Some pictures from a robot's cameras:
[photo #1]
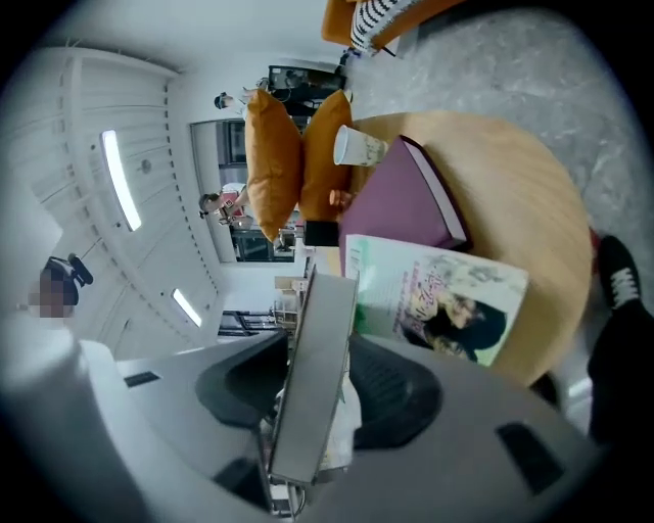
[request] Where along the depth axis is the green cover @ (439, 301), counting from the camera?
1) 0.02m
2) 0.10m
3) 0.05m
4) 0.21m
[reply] 2) 0.10m
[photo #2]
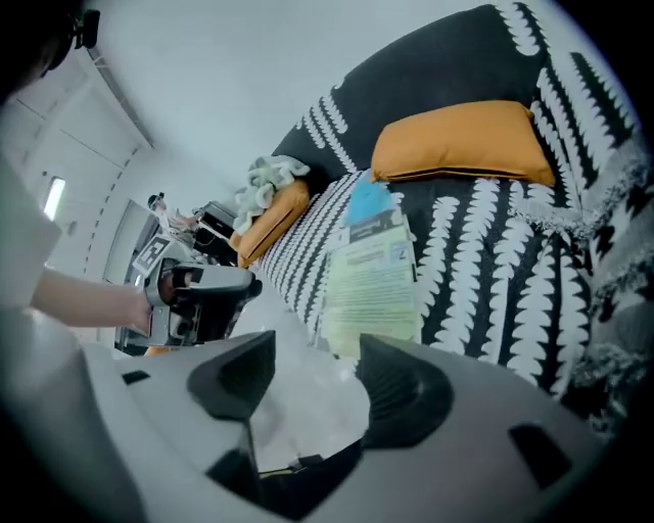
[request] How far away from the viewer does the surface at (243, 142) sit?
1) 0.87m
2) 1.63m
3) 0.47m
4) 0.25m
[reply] 1) 0.87m
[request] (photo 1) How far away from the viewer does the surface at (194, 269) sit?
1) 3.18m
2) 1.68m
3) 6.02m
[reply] 1) 3.18m
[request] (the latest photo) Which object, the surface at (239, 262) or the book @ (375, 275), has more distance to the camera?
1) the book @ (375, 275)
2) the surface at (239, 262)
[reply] 2) the surface at (239, 262)
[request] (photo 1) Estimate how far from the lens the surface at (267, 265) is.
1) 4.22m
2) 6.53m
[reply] 1) 4.22m
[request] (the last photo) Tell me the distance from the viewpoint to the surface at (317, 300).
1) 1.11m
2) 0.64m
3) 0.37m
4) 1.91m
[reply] 3) 0.37m
